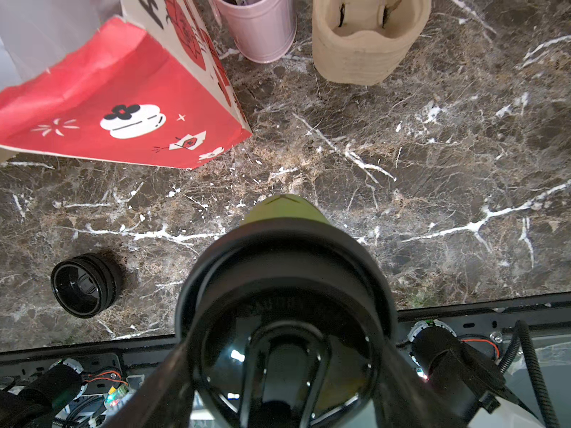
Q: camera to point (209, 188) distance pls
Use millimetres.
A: It's roughly 373 mm from the lens.
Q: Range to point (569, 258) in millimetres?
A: It's 342 mm away.
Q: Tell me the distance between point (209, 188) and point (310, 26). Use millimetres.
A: About 261 mm.
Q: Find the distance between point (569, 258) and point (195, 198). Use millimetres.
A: It comes to 548 mm.
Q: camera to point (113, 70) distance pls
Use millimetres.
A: Point (113, 70) sits about 117 mm away.
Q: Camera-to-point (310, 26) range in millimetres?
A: Point (310, 26) sits about 335 mm away.
